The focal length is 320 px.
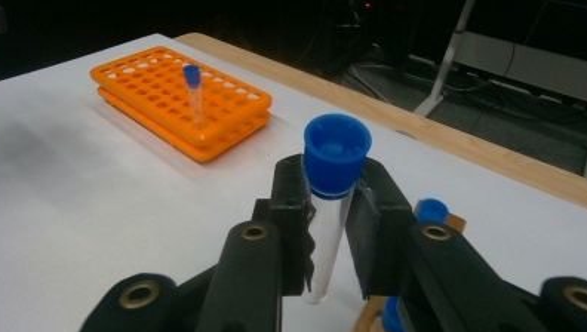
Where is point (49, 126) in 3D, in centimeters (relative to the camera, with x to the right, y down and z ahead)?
(-32.4, -5.2, 42.5)

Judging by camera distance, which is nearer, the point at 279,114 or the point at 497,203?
the point at 497,203

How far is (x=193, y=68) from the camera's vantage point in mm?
312

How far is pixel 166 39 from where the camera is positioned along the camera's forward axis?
660 mm

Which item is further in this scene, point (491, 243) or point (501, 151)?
point (501, 151)

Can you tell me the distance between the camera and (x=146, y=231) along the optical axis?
12.19 inches

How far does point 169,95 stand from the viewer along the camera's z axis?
40.8 centimetres

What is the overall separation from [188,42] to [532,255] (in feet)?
2.30

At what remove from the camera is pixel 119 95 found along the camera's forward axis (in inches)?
16.54

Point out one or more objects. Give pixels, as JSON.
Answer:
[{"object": "clear test tube", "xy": [323, 245]}, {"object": "blue cap", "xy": [337, 157]}]

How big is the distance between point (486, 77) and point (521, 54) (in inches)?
21.17

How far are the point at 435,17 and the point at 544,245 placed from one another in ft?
6.47

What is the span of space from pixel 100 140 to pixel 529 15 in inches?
75.50

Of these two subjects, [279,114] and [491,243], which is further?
[279,114]

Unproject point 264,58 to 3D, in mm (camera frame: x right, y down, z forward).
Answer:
(-59, -220, 659)

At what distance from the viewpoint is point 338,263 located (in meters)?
0.29

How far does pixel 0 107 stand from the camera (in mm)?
452

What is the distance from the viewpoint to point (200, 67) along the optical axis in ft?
1.54
